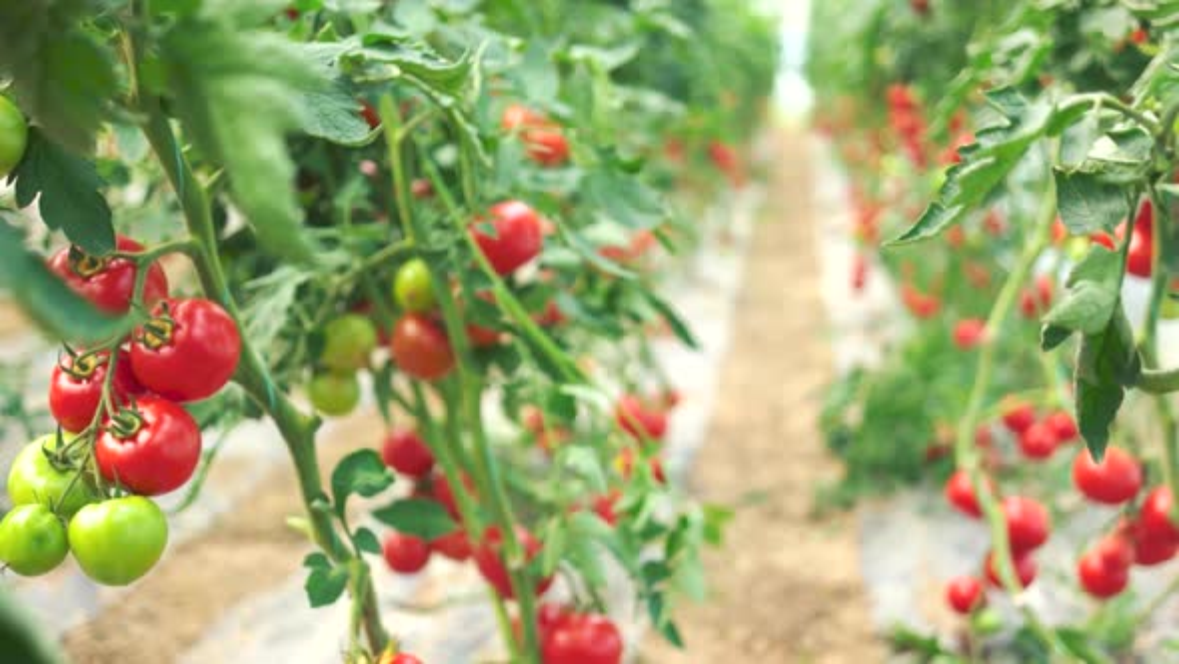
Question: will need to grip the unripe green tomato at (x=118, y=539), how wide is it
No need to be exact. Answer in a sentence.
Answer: For the unripe green tomato at (x=118, y=539), the width is 2 in.

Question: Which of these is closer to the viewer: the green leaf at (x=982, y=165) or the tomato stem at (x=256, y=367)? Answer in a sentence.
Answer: Between the green leaf at (x=982, y=165) and the tomato stem at (x=256, y=367), the one that comes first in depth is the green leaf.

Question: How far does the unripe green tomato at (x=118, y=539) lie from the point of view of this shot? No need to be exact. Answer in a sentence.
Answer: The distance between the lens and the unripe green tomato at (x=118, y=539) is 30 in.

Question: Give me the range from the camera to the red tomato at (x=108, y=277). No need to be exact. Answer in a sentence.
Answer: The estimated depth of the red tomato at (x=108, y=277) from the camera is 32 in.

